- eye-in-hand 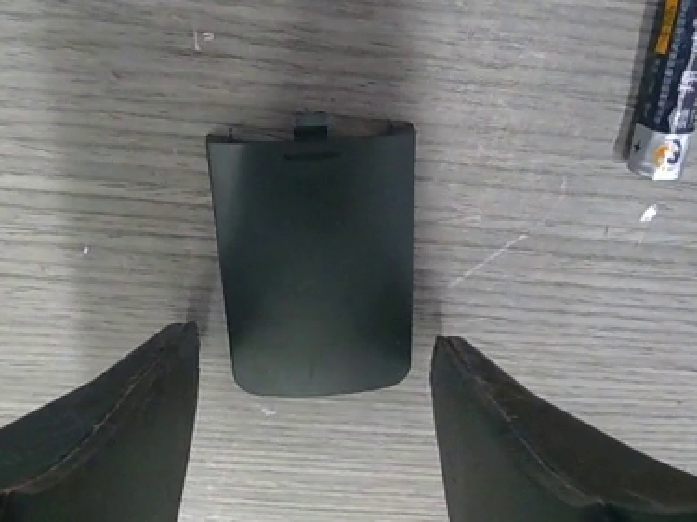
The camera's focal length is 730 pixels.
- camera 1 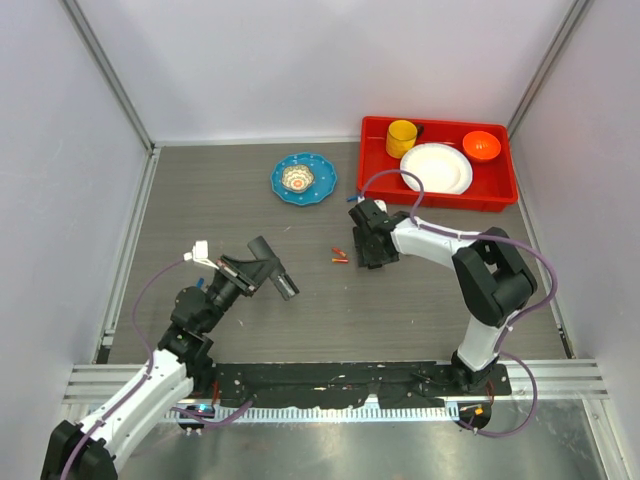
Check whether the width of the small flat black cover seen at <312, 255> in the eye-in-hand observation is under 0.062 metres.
yes
